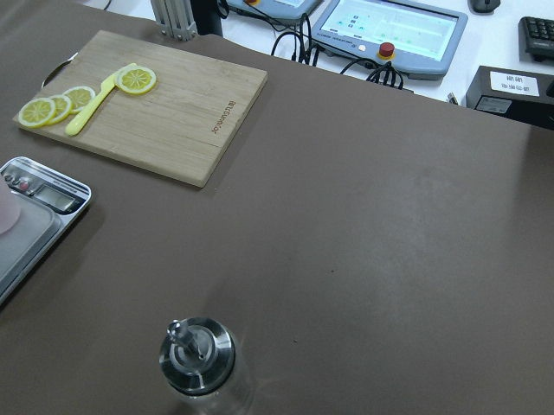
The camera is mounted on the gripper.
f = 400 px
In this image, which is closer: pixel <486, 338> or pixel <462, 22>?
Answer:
pixel <486, 338>
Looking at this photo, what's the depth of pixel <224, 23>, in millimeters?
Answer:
914 millimetres
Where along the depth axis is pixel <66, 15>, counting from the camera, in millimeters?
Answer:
779 millimetres
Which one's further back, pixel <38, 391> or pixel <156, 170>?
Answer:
pixel <156, 170>
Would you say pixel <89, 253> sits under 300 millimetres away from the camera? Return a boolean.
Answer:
false
